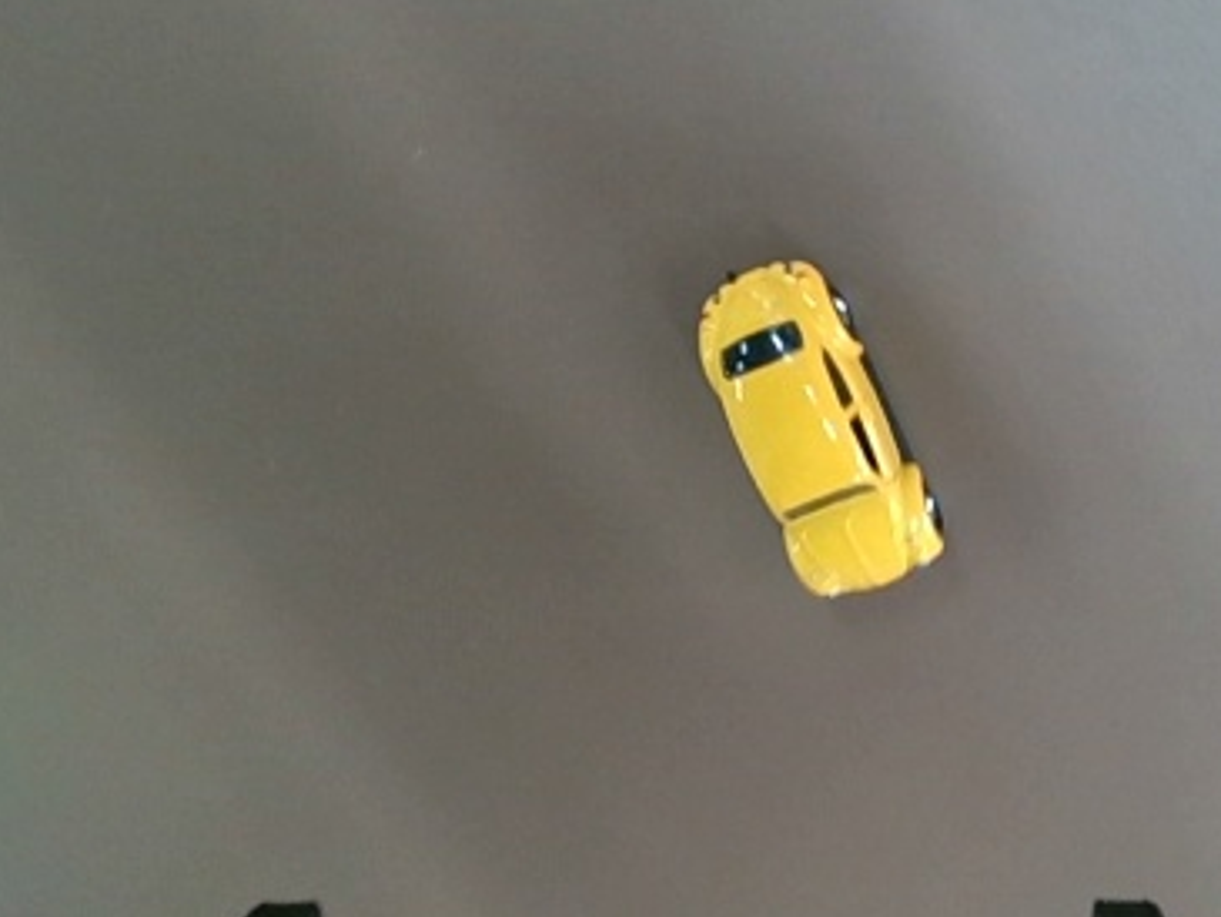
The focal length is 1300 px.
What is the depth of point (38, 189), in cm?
44.2
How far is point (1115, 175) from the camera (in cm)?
38.0
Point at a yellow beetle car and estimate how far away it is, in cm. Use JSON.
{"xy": [837, 480], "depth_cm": 38.5}
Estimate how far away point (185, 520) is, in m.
0.47
